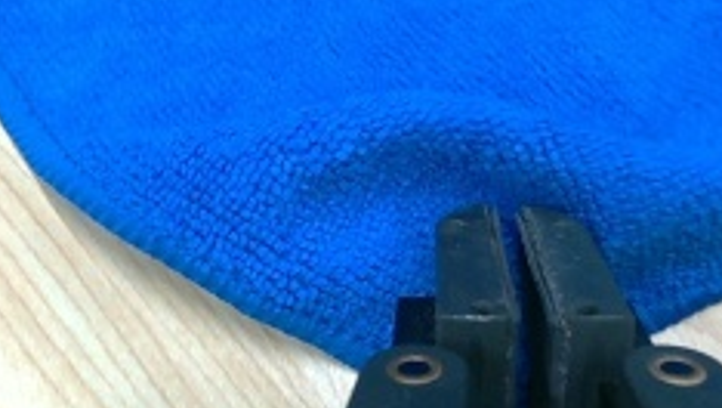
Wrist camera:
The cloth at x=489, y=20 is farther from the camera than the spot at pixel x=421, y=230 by 2.5 cm.
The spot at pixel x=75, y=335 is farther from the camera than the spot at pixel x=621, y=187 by 3.1 cm.
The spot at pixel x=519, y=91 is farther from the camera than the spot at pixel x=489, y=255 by 2.3 cm.
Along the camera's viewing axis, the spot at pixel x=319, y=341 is 9.6 cm out.
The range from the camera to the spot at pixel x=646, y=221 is 8.8 cm.
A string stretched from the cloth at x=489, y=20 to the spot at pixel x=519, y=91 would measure 2.0 cm.
